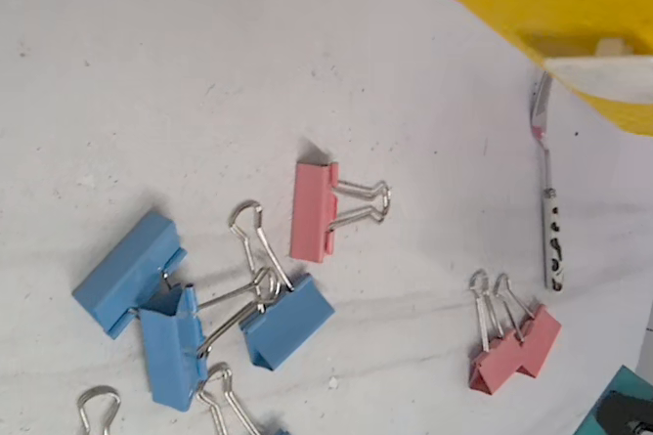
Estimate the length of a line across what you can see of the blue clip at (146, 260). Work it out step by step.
Real span ≈ 5.1 cm
Endpoints: (93, 317), (176, 230)
Apparent span = √((176 - 93)² + (317 - 230)²) = 120 px
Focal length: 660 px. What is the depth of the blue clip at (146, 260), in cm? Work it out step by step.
Depth = focal length × real span / apparent span = 660 × 5.1 / 120 = 28.0 cm
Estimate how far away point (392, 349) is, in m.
0.437
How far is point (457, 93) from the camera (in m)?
0.460
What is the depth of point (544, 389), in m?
0.576
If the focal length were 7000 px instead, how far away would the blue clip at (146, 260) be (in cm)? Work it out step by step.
Depth = focal length × real span / apparent span = 7000 × 5.1 / 120 = 297.5 cm
